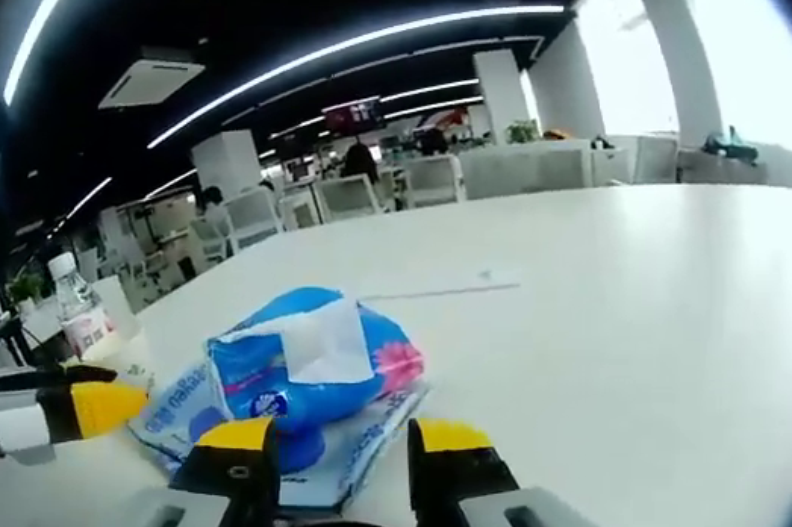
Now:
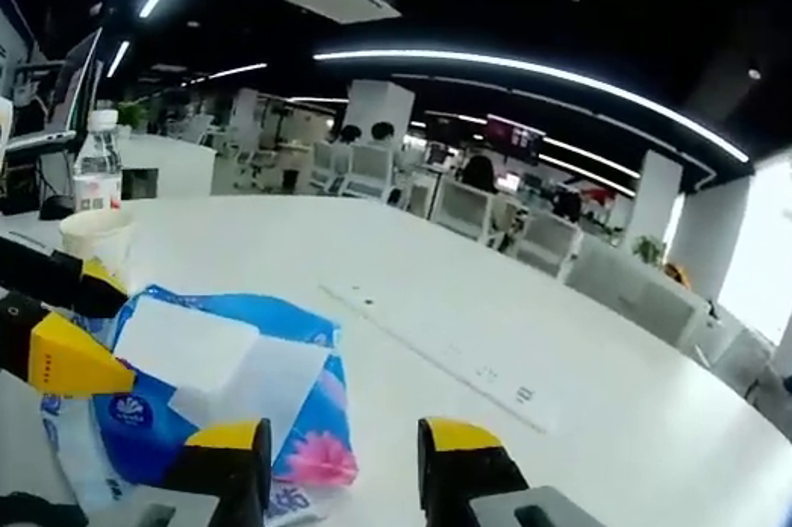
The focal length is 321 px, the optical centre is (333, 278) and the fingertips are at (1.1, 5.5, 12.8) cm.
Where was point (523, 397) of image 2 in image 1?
[485, 276]
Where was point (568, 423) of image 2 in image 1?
[531, 272]
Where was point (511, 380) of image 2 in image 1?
[469, 274]
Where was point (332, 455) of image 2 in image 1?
[398, 353]
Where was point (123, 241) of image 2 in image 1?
[144, 344]
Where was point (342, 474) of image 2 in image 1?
[414, 363]
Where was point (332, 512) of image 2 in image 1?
[426, 390]
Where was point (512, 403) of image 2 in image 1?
[479, 284]
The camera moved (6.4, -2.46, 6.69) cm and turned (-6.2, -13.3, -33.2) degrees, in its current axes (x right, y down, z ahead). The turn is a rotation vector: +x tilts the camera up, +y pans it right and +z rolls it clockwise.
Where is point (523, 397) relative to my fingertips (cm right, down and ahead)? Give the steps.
In image 1: (485, 276)
Lens distortion: too large to triangulate
Depth by eye ≈ 25.8 cm
Right of the camera ≈ 18.5 cm
Down from the camera ≈ 11.6 cm
From the fingertips = (right, down, depth) - fingertips = (18.5, 11.6, 25.8) - (1.1, 5.5, 12.8) = (17.4, 6.1, 13.0) cm
Between the fingers? no
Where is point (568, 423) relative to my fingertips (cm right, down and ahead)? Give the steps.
In image 1: (531, 272)
Lens distortion: too large to triangulate
Depth by eye ≈ 22.5 cm
Right of the camera ≈ 22.7 cm
Down from the camera ≈ 14.0 cm
From the fingertips = (right, down, depth) - fingertips = (22.7, 14.0, 22.5) - (1.1, 5.5, 12.8) = (21.6, 8.5, 9.7) cm
Between the fingers? no
